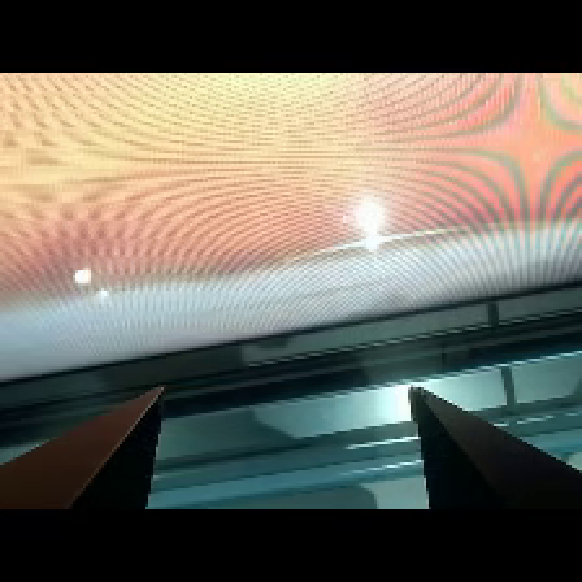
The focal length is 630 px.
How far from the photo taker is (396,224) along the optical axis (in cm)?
22.8

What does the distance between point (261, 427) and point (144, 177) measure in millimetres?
129

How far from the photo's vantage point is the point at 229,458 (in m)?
0.300

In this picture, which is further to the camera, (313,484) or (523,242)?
(313,484)

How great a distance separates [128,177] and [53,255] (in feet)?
0.154

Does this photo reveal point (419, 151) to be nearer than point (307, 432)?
Yes

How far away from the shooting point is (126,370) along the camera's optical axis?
272mm

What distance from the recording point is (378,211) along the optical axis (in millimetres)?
225

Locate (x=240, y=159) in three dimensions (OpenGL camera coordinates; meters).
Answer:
(-0.011, 0.049, -0.215)

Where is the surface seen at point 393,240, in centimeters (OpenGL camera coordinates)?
(4.5, 2.3, -23.1)

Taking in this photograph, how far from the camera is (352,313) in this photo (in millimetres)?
251

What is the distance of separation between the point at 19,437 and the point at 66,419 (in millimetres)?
28

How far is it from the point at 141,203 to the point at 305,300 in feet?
0.240

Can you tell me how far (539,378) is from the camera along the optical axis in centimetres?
26.6

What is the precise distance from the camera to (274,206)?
225 mm

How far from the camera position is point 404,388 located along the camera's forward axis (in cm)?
27.2

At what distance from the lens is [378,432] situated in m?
0.288

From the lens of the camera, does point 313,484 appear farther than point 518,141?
Yes

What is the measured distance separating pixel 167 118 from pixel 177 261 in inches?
2.20

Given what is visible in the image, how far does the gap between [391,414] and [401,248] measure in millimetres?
85

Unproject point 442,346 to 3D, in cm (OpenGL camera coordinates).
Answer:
(7.1, -1.9, -25.9)
